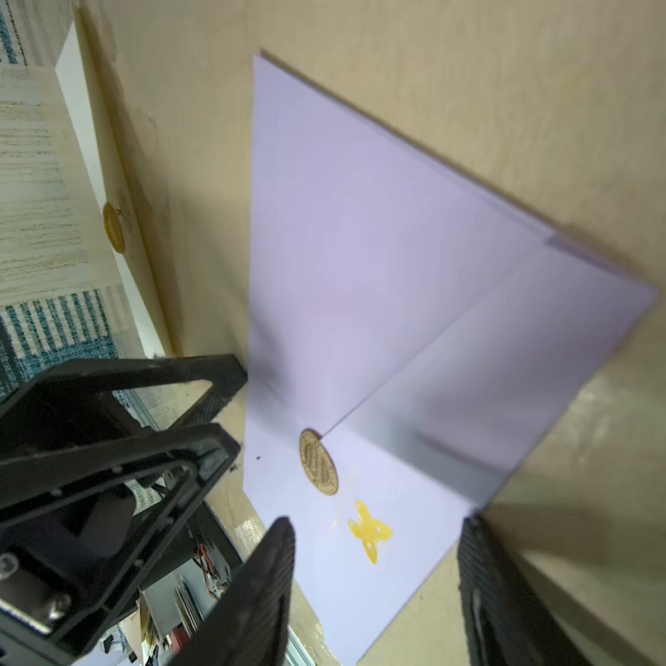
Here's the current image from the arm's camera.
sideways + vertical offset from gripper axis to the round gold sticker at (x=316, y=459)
left 26 mm / down 23 mm
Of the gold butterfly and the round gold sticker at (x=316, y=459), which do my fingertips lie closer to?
gold butterfly
